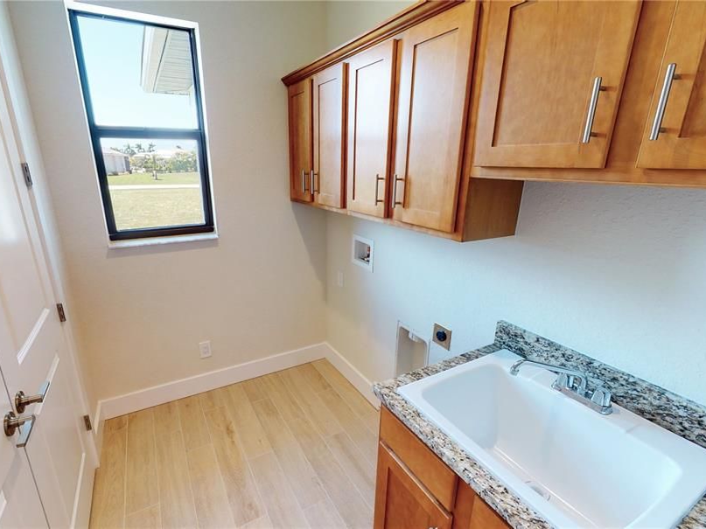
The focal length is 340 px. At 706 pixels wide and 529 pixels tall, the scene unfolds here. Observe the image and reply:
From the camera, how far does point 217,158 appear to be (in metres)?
2.04

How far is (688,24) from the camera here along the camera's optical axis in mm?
653

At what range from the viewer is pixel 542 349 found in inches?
50.8

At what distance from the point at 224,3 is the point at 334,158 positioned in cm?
115

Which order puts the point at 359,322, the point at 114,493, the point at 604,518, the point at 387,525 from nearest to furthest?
the point at 604,518 → the point at 387,525 → the point at 114,493 → the point at 359,322

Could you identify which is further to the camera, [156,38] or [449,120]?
[156,38]

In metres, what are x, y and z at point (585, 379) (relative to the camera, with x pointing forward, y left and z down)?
(1.10, -0.71, 0.35)

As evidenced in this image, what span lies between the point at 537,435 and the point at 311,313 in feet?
6.01

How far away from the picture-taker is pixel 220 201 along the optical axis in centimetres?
212

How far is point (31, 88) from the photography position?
4.94 feet

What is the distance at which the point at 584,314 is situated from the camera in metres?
1.17

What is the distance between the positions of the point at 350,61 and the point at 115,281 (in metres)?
1.79

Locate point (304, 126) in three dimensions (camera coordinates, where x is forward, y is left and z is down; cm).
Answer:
(199, 30, -83)

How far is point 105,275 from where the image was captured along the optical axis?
1.88 metres

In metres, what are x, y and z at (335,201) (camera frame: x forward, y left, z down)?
(1.79, 0.10, -0.34)

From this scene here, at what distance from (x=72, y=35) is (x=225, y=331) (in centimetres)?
190

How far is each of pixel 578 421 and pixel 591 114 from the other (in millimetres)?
874

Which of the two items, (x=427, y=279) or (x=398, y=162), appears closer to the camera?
(x=398, y=162)

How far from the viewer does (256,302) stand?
2.44 meters

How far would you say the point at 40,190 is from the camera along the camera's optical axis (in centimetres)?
144

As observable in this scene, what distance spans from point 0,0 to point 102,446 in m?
2.27

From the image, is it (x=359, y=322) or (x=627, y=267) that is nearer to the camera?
(x=627, y=267)

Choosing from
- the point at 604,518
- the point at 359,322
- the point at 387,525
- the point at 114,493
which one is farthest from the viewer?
the point at 359,322
